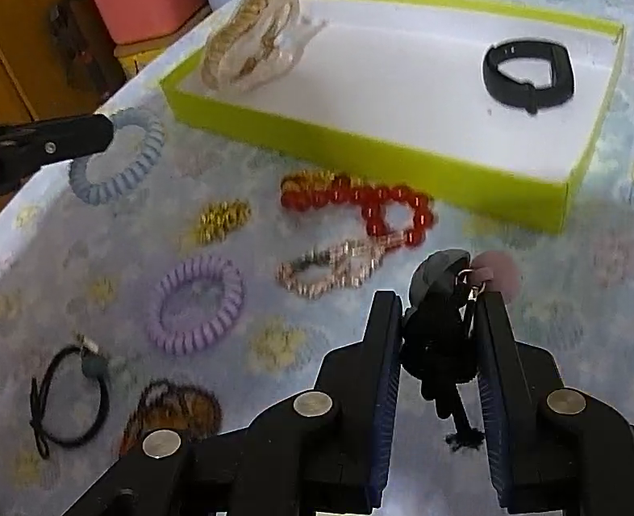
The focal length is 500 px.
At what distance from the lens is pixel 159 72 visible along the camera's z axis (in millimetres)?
416

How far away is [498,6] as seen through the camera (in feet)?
0.933

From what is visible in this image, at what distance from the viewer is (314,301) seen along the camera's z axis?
8.76 inches

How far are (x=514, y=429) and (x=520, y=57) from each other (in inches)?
11.09

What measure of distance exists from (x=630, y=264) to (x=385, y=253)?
11.1cm

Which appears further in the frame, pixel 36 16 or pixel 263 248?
pixel 36 16

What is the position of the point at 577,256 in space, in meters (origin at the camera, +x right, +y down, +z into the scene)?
(0.112, 0.002, 0.195)

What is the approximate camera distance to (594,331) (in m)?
0.173

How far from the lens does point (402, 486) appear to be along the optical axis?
16.4 cm

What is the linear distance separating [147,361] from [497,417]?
0.190 meters

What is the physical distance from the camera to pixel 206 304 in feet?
0.786

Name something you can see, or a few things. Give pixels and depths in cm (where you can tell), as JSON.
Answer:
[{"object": "black charm ornament", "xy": [440, 345], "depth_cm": 11.0}, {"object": "gold bracelet", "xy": [254, 42]}, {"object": "green tray", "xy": [355, 147], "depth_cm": 24.0}, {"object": "black band", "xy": [525, 74]}]

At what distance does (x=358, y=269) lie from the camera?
0.739 ft

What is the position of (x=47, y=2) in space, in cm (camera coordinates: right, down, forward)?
(-56.7, -45.9, 78.8)

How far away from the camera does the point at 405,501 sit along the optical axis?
160 mm

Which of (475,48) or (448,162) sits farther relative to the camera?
(475,48)

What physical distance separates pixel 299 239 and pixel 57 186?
22.2cm

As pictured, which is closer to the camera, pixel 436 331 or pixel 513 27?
pixel 436 331
